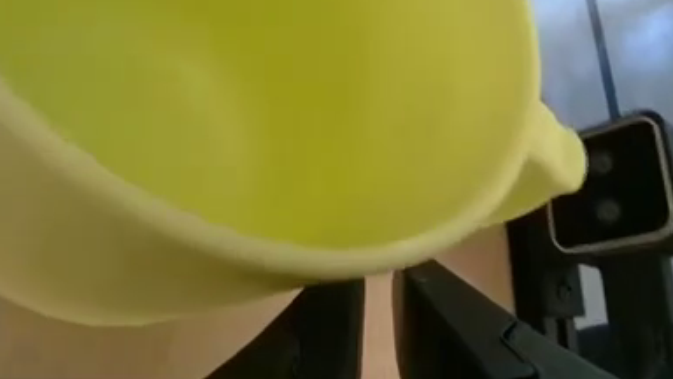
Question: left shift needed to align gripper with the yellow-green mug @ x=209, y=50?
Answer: yes

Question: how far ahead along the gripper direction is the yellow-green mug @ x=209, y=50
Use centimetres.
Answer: 4.8

